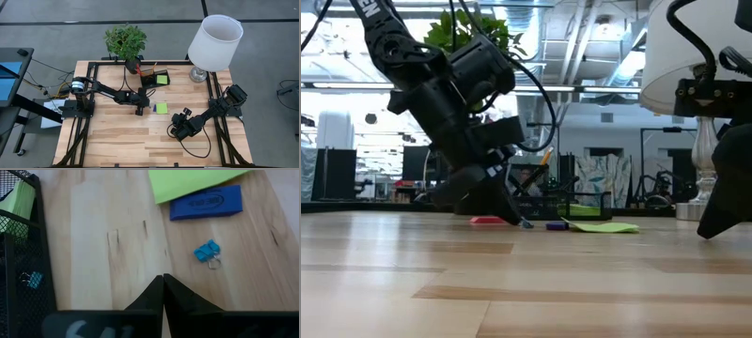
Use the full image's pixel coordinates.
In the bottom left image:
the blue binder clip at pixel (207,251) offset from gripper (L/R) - Right by 27 mm
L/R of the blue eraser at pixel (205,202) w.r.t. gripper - Right
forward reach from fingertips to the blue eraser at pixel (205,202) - 12 mm
